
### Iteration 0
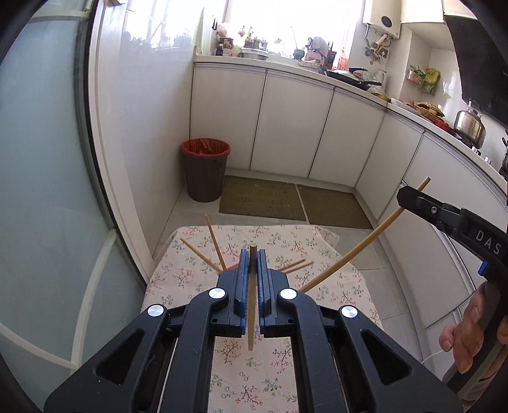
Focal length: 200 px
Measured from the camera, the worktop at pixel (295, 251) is 570 millimetres away.
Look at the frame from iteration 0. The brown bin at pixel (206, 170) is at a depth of 948 millimetres.

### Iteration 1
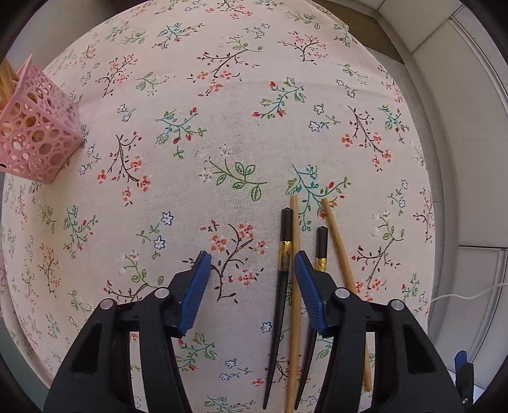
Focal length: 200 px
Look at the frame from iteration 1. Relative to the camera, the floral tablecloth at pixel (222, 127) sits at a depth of 133 millimetres.

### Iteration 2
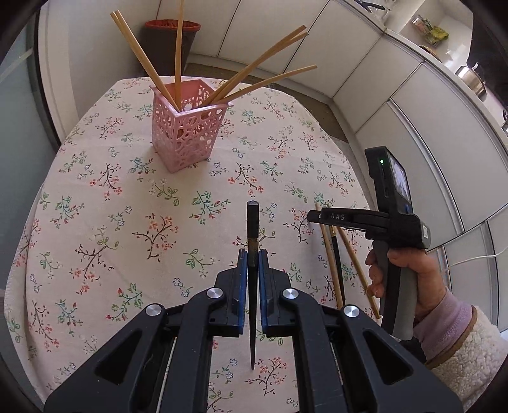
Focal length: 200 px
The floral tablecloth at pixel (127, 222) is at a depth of 198 millimetres.
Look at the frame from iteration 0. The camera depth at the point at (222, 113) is 1026 millimetres.
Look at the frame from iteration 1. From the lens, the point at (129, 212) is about 124 millimetres away.

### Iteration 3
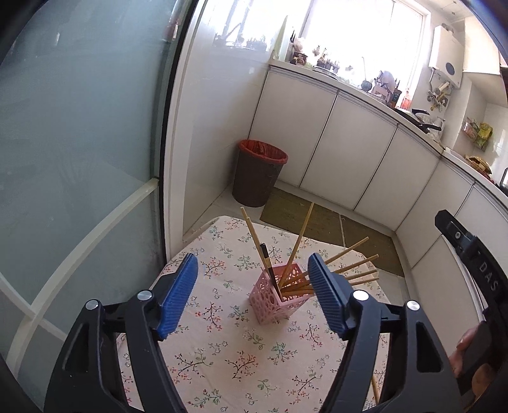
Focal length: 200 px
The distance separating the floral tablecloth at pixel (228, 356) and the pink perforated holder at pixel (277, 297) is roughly 138 millimetres.
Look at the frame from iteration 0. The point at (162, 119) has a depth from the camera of 667 millimetres.
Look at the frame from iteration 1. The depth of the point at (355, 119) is 143 millimetres.
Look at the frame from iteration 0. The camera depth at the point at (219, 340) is 346 millimetres.
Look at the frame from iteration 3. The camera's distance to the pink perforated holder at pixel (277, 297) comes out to 272 millimetres.
